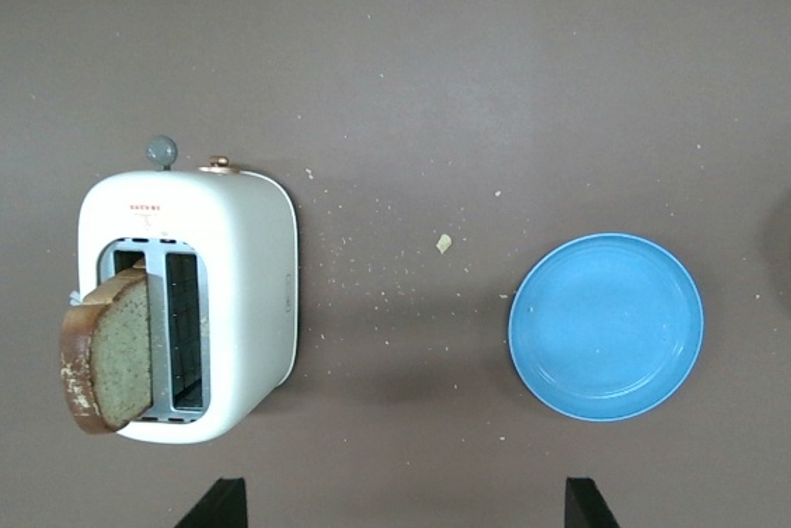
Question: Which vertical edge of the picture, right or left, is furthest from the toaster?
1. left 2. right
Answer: 2

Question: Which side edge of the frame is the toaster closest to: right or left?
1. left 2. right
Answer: 1

